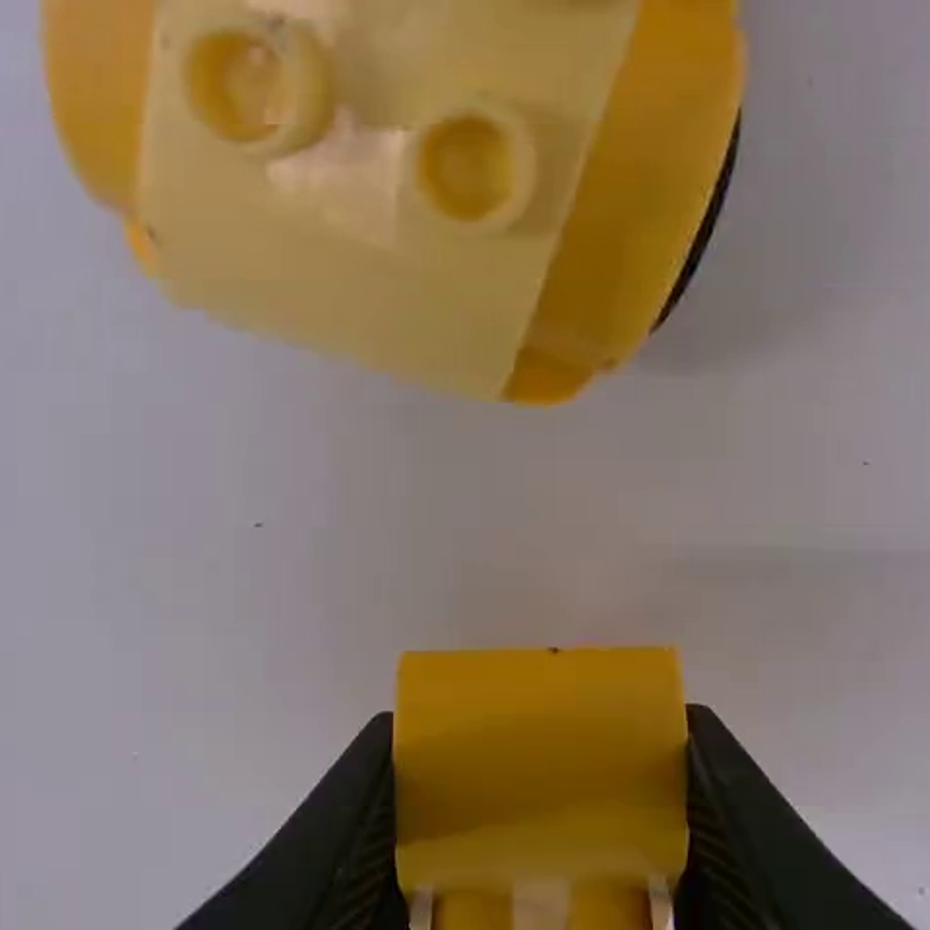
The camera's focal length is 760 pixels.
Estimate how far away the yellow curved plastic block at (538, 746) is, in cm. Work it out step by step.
True size ~ 2.4 cm
Edges: (536, 652), (543, 876)
Apparent size = sqrt((543 - 536)**2 + (876 - 652)**2) = 224 px
Depth = focal length * true size / apparent size = 760 * 2.4 / 224 = 8.1 cm
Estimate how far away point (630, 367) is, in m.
0.10
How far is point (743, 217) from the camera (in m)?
0.09
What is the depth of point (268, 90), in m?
0.05
